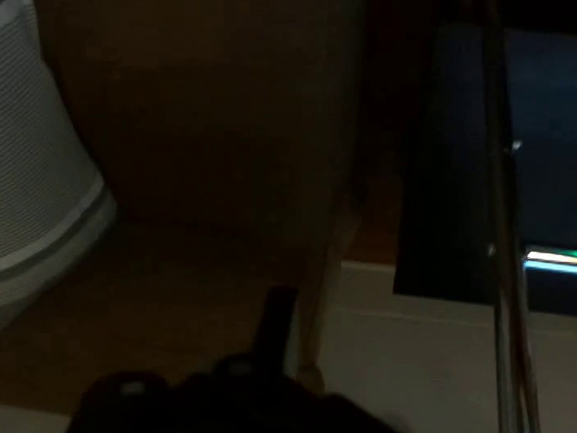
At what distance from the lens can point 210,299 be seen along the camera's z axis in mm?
1052

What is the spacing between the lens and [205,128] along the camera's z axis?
0.93 m

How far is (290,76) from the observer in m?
0.84

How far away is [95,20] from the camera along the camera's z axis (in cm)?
84.9

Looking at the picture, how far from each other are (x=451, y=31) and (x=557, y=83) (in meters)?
0.17

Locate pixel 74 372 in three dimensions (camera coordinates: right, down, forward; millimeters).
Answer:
(-356, 262, 1028)

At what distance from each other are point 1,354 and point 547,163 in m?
0.94

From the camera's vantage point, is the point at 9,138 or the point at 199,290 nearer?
the point at 9,138

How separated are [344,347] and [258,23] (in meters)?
0.92

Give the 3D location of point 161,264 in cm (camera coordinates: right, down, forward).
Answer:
(-22.6, 8.7, 110.1)

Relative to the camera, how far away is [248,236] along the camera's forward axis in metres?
1.08

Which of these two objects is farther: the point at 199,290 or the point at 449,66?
the point at 199,290

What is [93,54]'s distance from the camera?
34.88 inches

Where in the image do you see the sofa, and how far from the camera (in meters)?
(195,136), 0.946 meters

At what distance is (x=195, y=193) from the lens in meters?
1.03

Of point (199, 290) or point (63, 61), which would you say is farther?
point (199, 290)

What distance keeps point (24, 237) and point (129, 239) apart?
20.1cm

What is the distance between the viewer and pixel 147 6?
815mm
